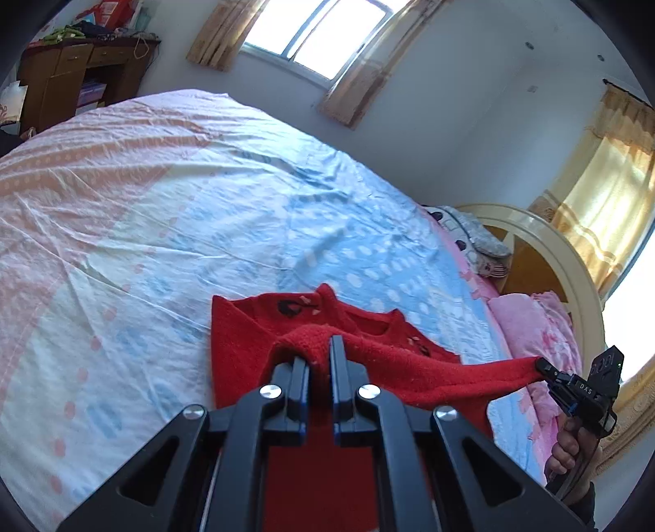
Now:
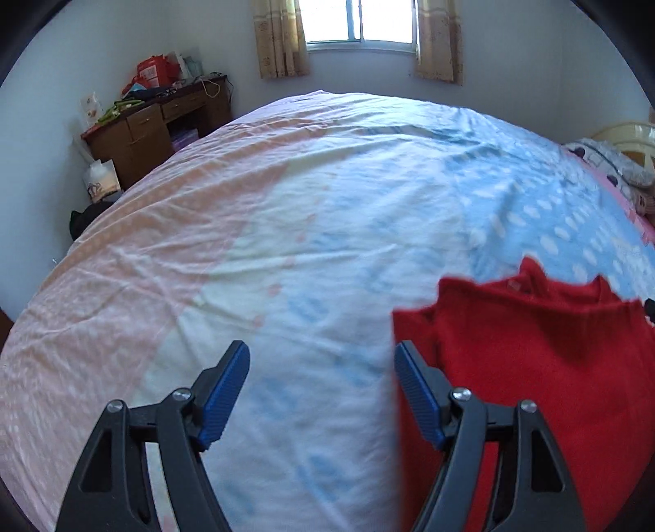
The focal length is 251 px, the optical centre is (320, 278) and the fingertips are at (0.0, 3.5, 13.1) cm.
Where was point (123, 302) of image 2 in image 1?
[23, 252]
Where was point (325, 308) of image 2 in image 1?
[170, 288]
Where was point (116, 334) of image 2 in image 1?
[17, 279]
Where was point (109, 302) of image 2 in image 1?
[11, 249]
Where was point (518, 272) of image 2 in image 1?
[313, 292]
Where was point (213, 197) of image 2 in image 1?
[106, 178]
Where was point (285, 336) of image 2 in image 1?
[143, 301]
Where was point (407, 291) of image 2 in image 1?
[226, 287]
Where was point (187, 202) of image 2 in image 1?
[86, 176]
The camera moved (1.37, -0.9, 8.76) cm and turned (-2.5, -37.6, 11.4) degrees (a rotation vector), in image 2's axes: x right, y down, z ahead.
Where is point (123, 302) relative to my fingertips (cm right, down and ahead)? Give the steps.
Match in image 1: (23, 252)
Lens distortion: too large to triangulate
Depth ≈ 18.0 cm
Right of the camera ≈ -18.4 cm
Down from the camera ≈ 2.2 cm
Offset = (right, down, depth) - fingertips = (-18.4, 2.2, 18.0) - (0.0, 3.5, 13.1) = (-18.4, -1.3, 4.9) cm
Would closing now pinch that exact spot? no
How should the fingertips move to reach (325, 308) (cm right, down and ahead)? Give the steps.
Match in image 1: (170, 288)
Lens distortion: too large to triangulate
Depth ≈ 17.6 cm
Right of the camera = (x - centre x) × depth / focal length = (325 - 320) × 17.6 / 251 = 0.4 cm
Down from the camera = (y - centre y) × depth / focal length = (308 - 278) × 17.6 / 251 = 2.1 cm
Offset = (right, down, depth) - fingertips = (0.4, 2.1, 17.6) - (0.0, 3.5, 13.1) = (0.4, -1.4, 4.5) cm
Would closing now pinch that exact spot? no
